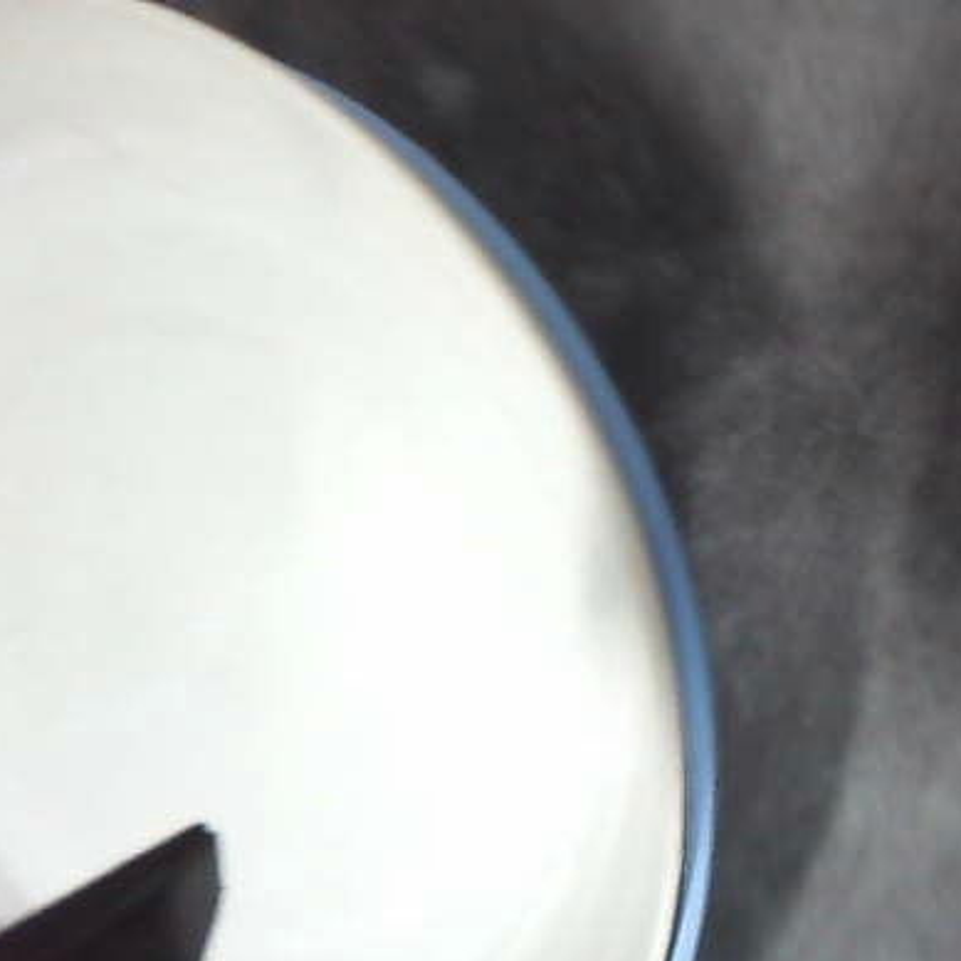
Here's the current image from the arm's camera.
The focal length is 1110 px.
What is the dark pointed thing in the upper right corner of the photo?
The dark pointed thing is in the lower left corner, not the upper right, and it looks like a gripper tip.
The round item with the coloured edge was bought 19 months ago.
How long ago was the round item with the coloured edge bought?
19 months ago
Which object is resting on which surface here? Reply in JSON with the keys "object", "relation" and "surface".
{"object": "white plate", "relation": "on", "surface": "mottled dark grey surface"}
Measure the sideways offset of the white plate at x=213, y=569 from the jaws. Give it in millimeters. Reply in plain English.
The lateral shift required before the jaws line up with the white plate at x=213, y=569 is 67 mm left.
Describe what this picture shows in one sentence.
A close-up view shows part of a round white plate with a blue edge on a mottled dark grey surface, with a dark gripper tip poking in at the lower left.
